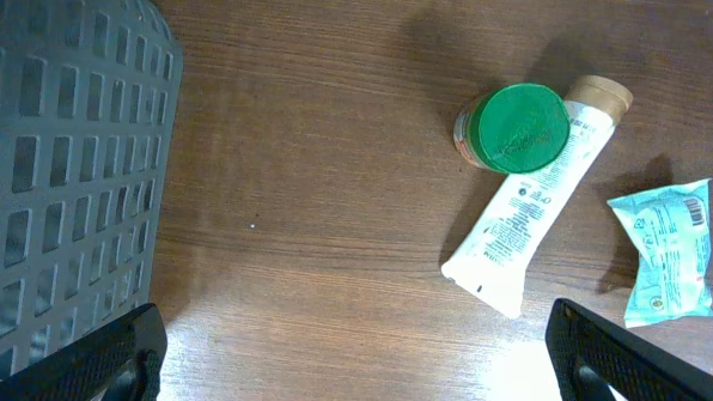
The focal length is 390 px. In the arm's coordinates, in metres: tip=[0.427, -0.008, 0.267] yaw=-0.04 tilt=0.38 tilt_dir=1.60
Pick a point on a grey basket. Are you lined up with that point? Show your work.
Grey basket: at (79, 54)
Going straight down, the gripper lands at: (365, 200)
Gap right in the image ≈ -0.151 m
Gap up in the image ≈ 0.092 m
Image right, in the arm's axes = (cos(yaw), sin(yaw)) = (cos(-0.04), sin(-0.04)) = (0.999, -0.040)
Image up, in the arm's axes = (-sin(yaw), cos(yaw)) = (0.040, 0.999)
Move = gap right × image right + gap up × image up = -0.151 × (0.999, -0.040) + 0.092 × (0.040, 0.999) = (-0.147, 0.098) m
Target = tip + move = (0.427, -0.008) + (-0.147, 0.098) = (0.280, 0.090) m
Length of the move = √((-0.147)² + 0.098²) = 0.177 m
Lined up (within 0.02 m)? 0.177 ≥ 0.02, so no
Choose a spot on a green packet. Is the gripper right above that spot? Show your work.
Green packet: at (662, 214)
Going straight down, the gripper lands at: (365, 200)
Gap right in the image ≈ 0.251 m
Gap up in the image ≈ -0.005 m
Image right, in the arm's axes = (cos(yaw), sin(yaw)) = (cos(-0.04), sin(-0.04)) = (0.999, -0.040)
Image up, in the arm's axes = (-sin(yaw), cos(yaw)) = (0.040, 0.999)
Move = gap right × image right + gap up × image up = 0.251 × (0.999, -0.040) + (-0.005) × (0.040, 0.999) = (0.251, -0.015) m
Target = tip + move = (0.427, -0.008) + (0.251, -0.015) = (0.678, -0.023) m
Length of the move = √(0.251² + (-0.015)²) = 0.251 m
Lined up (within 0.02 m)? 0.251 ≥ 0.02, so no
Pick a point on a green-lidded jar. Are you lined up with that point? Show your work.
Green-lidded jar: at (513, 125)
Going straight down, the gripper lands at: (365, 200)
Gap right in the image ≈ 0.106 m
Gap up in the image ≈ 0.064 m
Image right, in the arm's axes = (cos(yaw), sin(yaw)) = (cos(-0.04), sin(-0.04)) = (0.999, -0.040)
Image up, in the arm's axes = (-sin(yaw), cos(yaw)) = (0.040, 0.999)
Move = gap right × image right + gap up × image up = 0.106 × (0.999, -0.040) + 0.064 × (0.040, 0.999) = (0.108, 0.060) m
Target = tip + move = (0.427, -0.008) + (0.108, 0.060) = (0.535, 0.052) m
Length of the move = √(0.108² + 0.060²) = 0.124 m
Lined up (within 0.02 m)? 0.124 ≥ 0.02, so no
